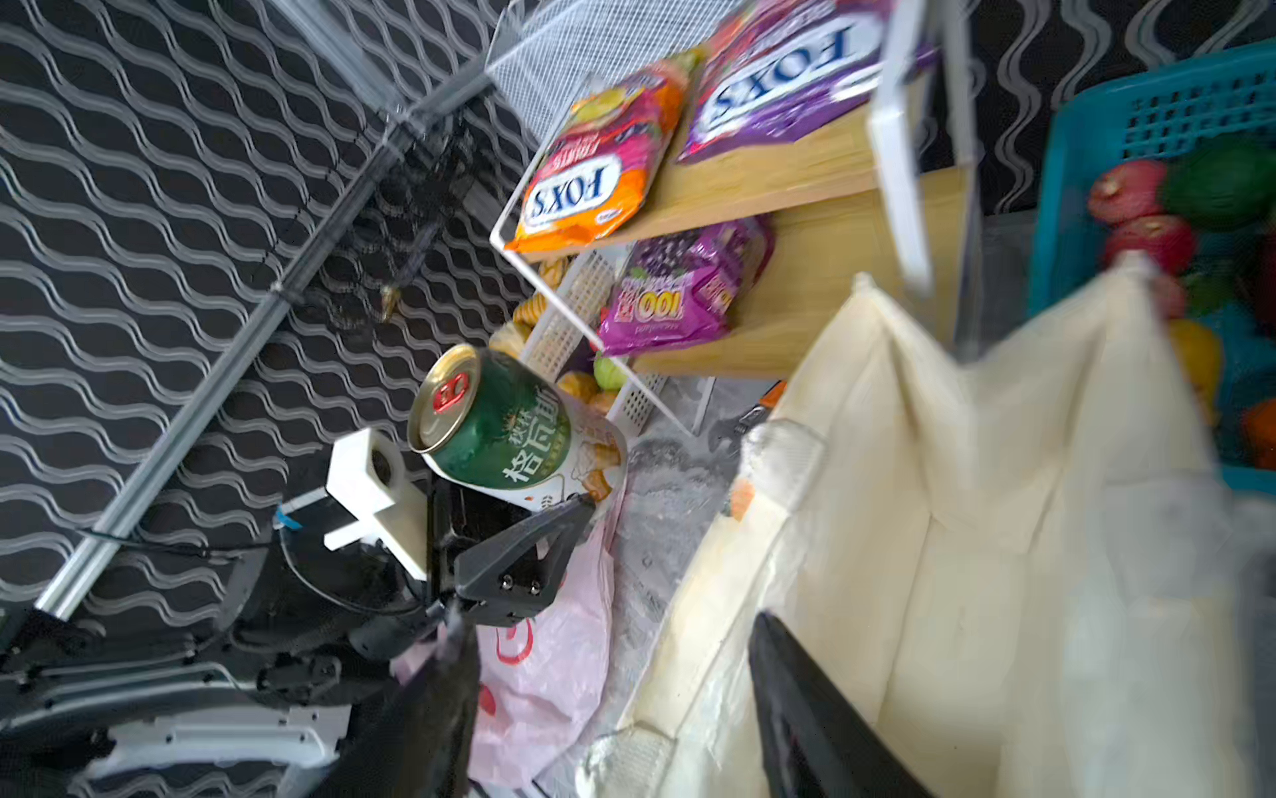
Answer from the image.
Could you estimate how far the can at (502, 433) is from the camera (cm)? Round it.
24 cm

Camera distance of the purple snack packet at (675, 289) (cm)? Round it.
41 cm

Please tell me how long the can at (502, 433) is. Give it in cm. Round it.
13 cm

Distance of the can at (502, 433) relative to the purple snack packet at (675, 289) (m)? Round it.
0.23 m

